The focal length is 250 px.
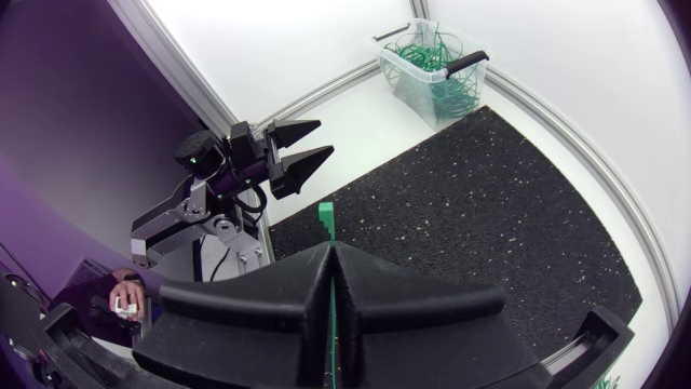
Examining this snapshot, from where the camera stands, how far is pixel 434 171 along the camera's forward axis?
455 millimetres

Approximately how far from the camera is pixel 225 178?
0.350 m

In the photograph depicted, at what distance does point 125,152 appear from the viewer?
3.793 feet

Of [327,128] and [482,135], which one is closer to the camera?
[482,135]

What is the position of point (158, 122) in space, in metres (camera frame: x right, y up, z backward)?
(-1.422, 0.480, -1.555)

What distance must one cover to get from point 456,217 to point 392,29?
49.8cm

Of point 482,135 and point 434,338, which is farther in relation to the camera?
point 482,135

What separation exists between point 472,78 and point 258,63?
22.19 inches

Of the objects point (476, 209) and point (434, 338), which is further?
point (476, 209)

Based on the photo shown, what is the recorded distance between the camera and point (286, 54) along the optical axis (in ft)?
2.098

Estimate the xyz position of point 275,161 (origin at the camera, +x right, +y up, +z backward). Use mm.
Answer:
(-88, 31, -354)

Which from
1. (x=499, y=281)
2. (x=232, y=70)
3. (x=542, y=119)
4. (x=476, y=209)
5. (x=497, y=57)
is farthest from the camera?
(x=232, y=70)

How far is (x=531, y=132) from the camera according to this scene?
1.372 ft

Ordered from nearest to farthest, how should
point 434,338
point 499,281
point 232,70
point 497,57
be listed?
point 434,338 → point 499,281 → point 497,57 → point 232,70

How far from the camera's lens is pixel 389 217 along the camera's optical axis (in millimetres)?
438

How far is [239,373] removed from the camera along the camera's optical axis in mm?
28

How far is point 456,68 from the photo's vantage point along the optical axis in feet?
1.186

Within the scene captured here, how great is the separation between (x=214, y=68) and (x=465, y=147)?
67.7 cm

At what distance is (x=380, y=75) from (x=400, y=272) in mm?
776

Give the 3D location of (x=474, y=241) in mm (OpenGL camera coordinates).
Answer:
(230, -98, -352)

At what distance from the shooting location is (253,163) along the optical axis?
35.0 cm

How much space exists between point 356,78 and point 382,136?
278 millimetres

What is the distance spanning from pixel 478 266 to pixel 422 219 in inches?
5.16
